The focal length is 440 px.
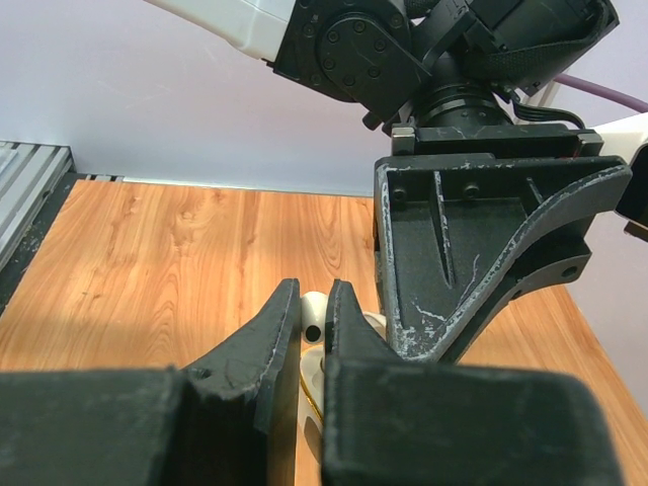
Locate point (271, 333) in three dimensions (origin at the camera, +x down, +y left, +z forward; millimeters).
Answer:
(20, 12, 96)

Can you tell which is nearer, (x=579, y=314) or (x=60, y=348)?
(x=60, y=348)

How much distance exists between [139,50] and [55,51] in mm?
113

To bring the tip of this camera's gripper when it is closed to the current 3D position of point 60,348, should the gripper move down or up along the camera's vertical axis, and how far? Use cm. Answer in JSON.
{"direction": "down", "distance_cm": 9.1}

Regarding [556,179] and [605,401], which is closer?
[556,179]

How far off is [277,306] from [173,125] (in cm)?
63.9

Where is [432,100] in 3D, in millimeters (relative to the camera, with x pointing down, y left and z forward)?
(-75, -58, 228)

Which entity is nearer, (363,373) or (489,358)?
(363,373)

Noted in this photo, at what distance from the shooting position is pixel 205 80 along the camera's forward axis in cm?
63.5

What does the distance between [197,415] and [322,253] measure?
0.557 meters

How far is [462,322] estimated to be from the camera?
0.477 feet

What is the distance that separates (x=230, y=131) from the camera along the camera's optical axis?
69.3 cm

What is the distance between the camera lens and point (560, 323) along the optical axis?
566 mm

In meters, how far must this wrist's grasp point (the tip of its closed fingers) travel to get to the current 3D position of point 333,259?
0.445

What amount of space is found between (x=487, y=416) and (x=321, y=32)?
21.4 cm

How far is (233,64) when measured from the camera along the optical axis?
62.1cm

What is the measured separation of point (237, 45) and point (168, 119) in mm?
500

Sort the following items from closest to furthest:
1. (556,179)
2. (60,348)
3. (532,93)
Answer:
(556,179) < (532,93) < (60,348)

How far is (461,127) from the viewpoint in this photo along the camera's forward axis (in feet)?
0.616

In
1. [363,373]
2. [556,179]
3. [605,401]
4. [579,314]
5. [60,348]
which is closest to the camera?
[363,373]

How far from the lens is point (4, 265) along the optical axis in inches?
20.54

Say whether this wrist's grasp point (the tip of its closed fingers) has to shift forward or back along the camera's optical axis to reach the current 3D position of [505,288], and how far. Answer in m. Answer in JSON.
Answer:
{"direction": "forward", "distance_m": 0.034}

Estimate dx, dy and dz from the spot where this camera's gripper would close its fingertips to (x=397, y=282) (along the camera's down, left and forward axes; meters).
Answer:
(-0.003, -0.031, 0.005)

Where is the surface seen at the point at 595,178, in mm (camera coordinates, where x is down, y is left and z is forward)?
(-25, -105, 165)

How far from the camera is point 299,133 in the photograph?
0.705 metres

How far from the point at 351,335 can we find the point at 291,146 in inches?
25.74

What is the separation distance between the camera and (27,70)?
60.7 cm
